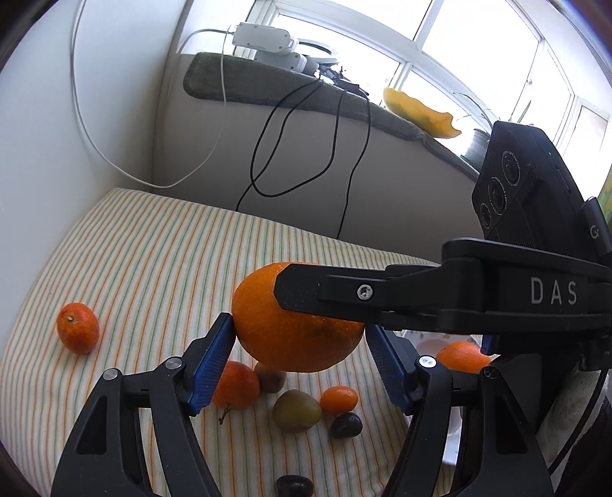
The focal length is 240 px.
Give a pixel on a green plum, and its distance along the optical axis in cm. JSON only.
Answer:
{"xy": [297, 411], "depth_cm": 12.9}

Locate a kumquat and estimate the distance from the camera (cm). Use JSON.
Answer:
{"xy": [339, 400], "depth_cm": 14.9}

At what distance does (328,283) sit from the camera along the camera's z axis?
0.250 ft

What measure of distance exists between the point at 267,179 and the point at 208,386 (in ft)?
1.174

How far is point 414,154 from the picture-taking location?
38.2 cm

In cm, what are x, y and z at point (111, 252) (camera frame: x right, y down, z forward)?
(-19.1, -0.1, 18.0)

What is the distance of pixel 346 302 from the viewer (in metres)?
0.072

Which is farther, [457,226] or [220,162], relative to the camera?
[457,226]

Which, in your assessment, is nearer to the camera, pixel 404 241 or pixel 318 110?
pixel 318 110

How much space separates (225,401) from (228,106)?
0.385 meters

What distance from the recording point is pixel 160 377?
62mm

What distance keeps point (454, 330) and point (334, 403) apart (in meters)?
0.143

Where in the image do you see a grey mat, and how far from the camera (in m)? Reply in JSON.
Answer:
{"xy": [306, 92], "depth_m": 0.306}

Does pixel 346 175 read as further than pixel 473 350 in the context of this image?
Yes

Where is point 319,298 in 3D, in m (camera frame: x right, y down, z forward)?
(0.006, 0.015, 0.077)

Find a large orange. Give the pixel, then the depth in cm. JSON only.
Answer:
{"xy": [295, 337], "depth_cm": 9.4}

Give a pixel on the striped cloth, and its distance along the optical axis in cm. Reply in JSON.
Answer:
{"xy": [153, 268], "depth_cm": 19.1}

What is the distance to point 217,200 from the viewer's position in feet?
1.308

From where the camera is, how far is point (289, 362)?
3.93 inches

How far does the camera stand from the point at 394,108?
0.403m

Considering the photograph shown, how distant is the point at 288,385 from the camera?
164 mm

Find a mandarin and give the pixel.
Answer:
(78,328)
